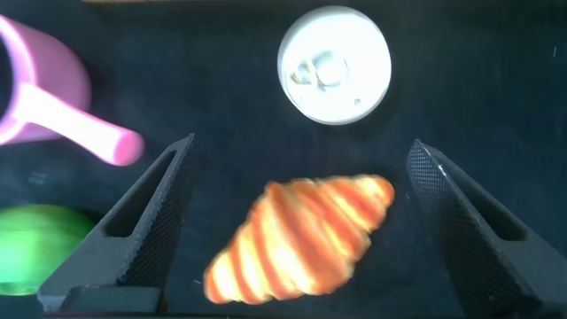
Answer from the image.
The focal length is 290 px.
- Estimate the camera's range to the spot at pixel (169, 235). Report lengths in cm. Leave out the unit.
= 9.9
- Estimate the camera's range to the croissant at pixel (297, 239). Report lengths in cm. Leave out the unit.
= 17.7
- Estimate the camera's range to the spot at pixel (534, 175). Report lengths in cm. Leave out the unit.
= 20.1
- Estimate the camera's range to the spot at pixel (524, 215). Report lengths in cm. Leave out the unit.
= 20.2
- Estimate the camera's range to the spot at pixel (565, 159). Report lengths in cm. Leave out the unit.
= 19.9
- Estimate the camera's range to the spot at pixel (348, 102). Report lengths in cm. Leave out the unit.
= 17.8
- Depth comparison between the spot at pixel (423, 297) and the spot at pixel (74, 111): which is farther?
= spot at pixel (423, 297)
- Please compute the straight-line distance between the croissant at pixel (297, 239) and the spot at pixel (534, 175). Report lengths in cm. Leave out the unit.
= 17.5
